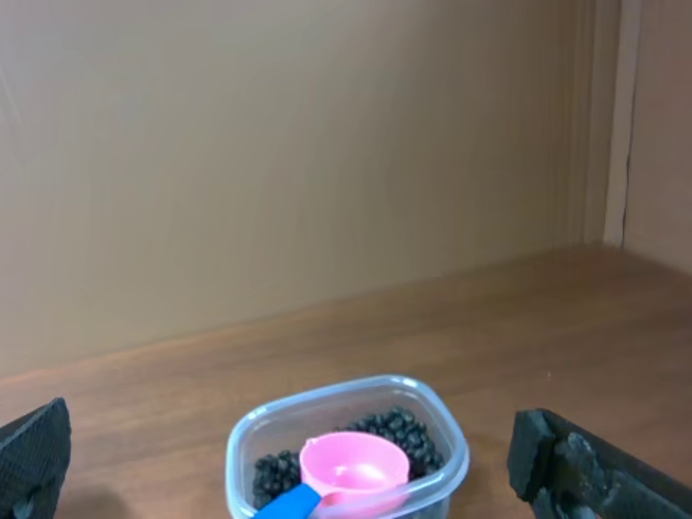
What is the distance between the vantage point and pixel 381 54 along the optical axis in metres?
0.577

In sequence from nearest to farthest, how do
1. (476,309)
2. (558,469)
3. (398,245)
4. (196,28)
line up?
(558,469)
(196,28)
(476,309)
(398,245)

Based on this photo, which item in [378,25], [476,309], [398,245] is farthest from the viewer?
[398,245]

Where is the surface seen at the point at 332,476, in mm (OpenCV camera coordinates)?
(-10, 157, 338)

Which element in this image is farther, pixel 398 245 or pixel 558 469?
pixel 398 245

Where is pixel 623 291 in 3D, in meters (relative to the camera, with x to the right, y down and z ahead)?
(0.335, 0.039, 0.601)

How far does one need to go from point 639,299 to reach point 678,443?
0.236 metres

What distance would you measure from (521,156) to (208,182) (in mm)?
428

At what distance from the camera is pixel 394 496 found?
276 mm

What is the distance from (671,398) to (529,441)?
1.373ft

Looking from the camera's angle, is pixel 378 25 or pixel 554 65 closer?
pixel 378 25

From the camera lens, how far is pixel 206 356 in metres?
0.583

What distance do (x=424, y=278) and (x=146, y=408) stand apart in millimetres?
417

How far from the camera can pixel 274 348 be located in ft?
1.909

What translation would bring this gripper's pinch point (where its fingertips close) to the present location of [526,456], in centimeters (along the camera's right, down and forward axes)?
(4.6, 0.5, 0.4)

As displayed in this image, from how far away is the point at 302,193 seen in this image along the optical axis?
614mm

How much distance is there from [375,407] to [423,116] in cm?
39.3

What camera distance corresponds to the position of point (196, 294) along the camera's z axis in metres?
0.627

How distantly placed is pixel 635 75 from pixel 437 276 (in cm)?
36.5

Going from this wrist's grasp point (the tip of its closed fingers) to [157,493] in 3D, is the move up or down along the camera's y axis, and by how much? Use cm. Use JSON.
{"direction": "down", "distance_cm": 16.8}

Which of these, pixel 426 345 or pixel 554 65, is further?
pixel 554 65

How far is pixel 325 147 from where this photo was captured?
600 millimetres

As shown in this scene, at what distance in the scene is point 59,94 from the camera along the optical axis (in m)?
0.501

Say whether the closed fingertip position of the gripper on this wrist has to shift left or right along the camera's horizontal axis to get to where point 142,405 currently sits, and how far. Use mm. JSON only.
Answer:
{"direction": "left", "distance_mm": 219}

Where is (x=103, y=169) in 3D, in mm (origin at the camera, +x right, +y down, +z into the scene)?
(-296, -110, 541)

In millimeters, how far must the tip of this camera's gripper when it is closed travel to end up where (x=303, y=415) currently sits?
293

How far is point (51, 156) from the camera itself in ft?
1.710
